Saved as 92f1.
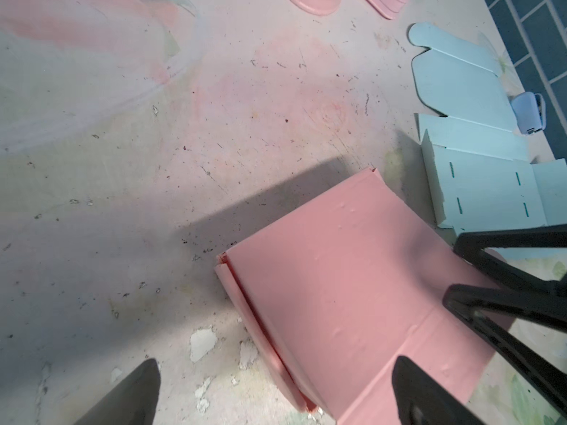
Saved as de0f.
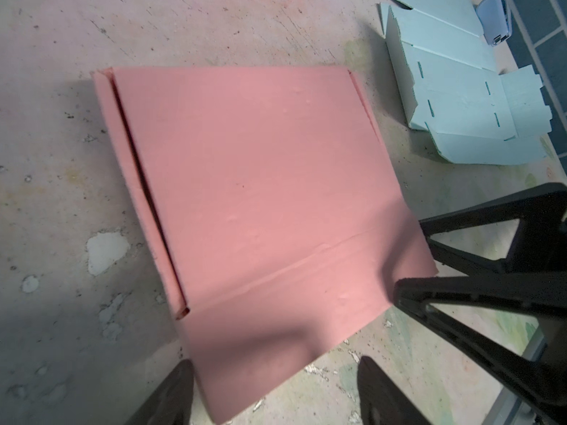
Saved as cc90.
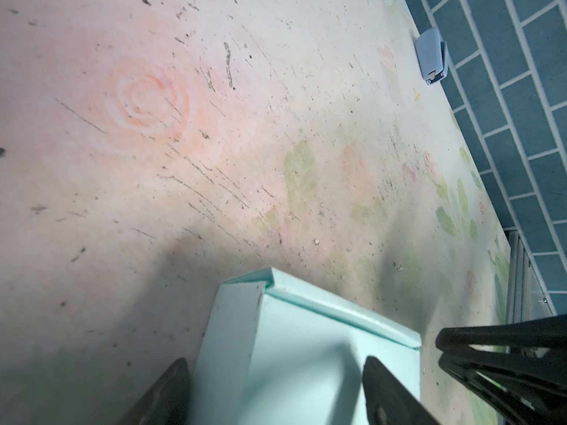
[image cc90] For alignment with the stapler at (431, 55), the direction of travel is right.
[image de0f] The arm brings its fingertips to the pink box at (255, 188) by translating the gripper 1 cm left, 5 cm up and 5 cm forward.
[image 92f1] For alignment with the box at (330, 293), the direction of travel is right.
